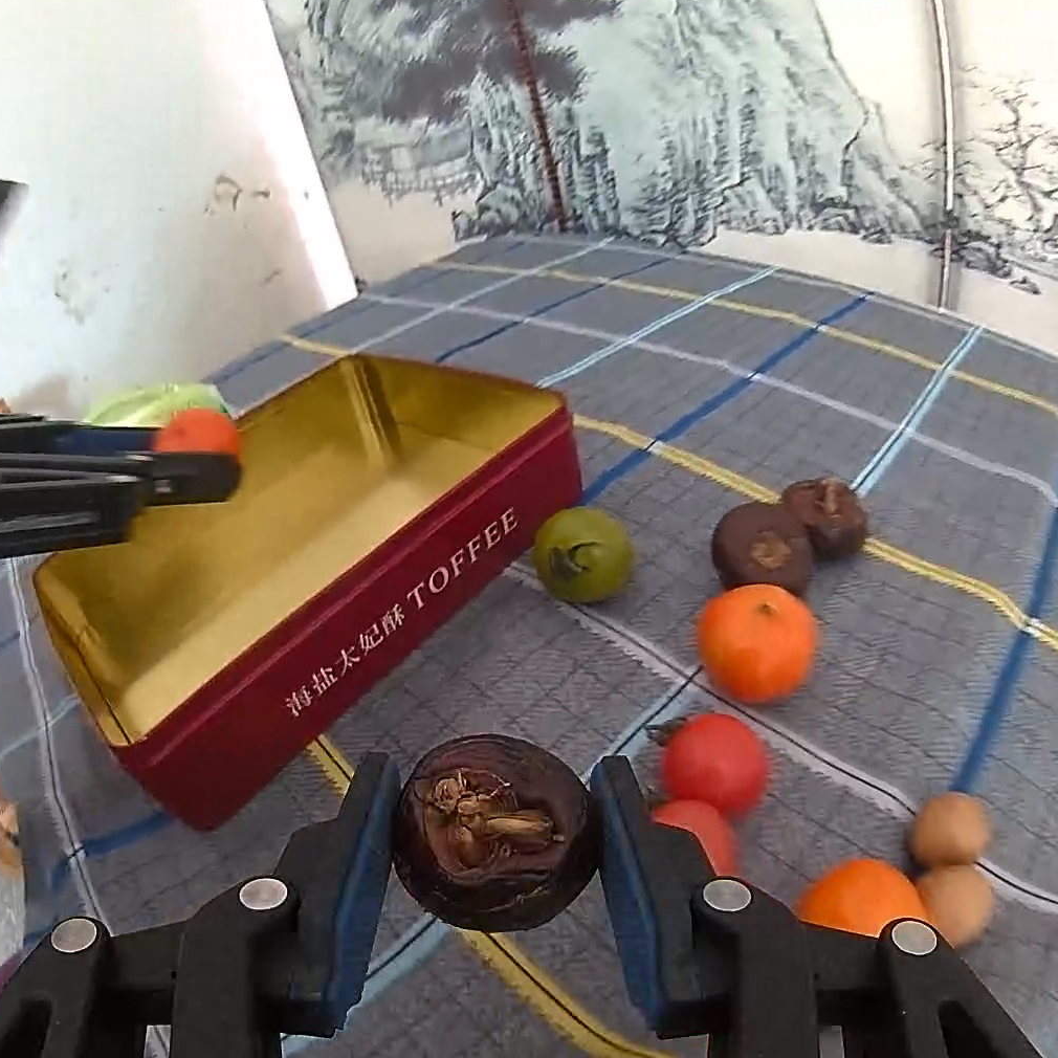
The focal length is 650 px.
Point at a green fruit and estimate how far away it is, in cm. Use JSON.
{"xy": [583, 552], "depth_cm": 23.4}
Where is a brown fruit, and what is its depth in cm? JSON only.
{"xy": [956, 898], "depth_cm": 12.3}
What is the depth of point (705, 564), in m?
0.26
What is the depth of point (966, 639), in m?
0.20
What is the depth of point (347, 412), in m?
0.39
